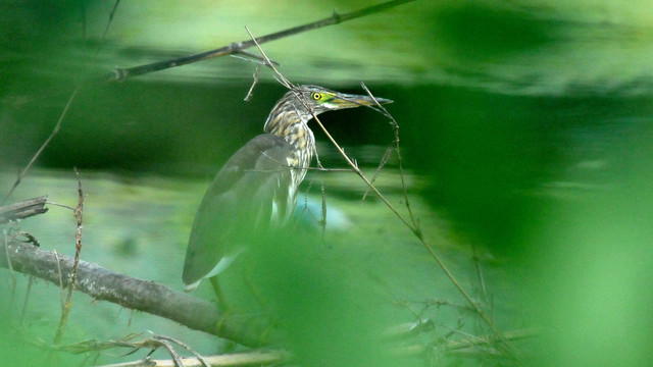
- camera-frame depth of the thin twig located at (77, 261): 1.23m.
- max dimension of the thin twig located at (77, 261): 0.19m.
